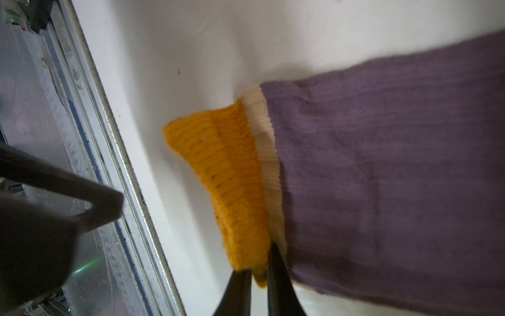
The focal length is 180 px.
**From the wrist cam's point of view, where is the purple ribbed sock at (382,177) relative to the gripper's aim, horizontally and vertically? Roughly is fine.**
right by 44 millimetres, then up by 53 millimetres

**Range to the purple ribbed sock at (382,177)? Roughly is fine.**
about 61 millimetres

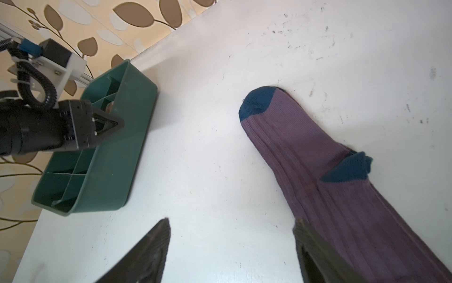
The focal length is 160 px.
**Range to the purple sock at (318,159)? Roughly is fine.**
about 184 millimetres

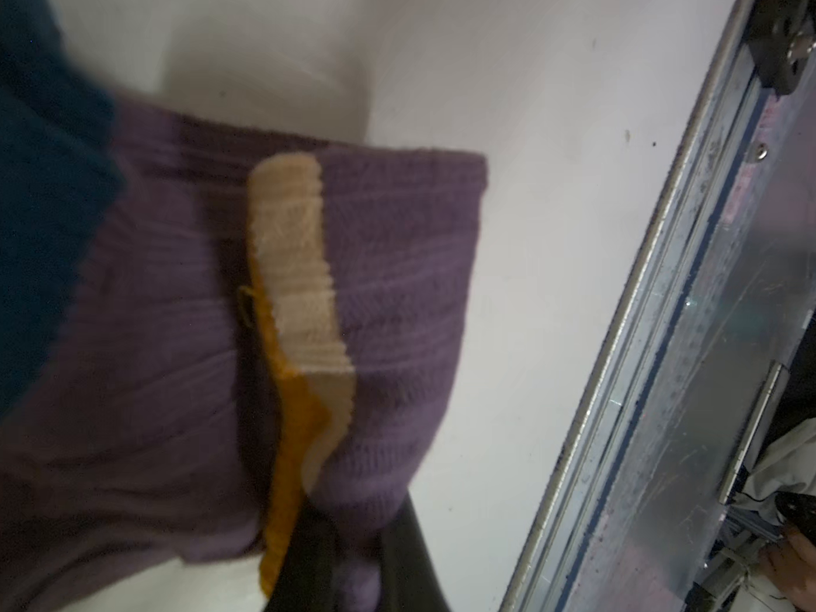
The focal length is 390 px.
**Range to the metal rail at (626,356)? Roughly is fine.**
about 206 millimetres

